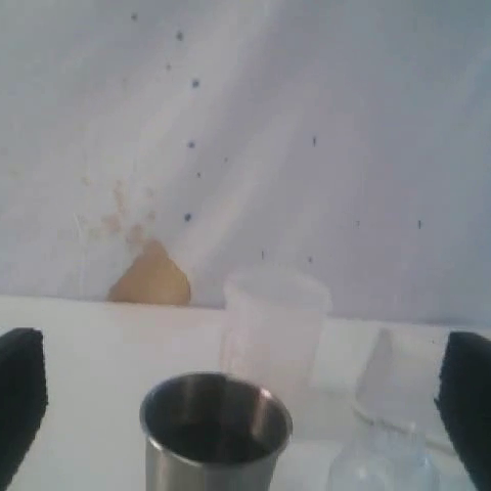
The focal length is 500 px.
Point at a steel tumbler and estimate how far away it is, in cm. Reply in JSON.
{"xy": [215, 435], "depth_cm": 32.6}
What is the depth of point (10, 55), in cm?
55.9
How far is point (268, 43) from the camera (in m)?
0.61
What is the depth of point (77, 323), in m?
0.62
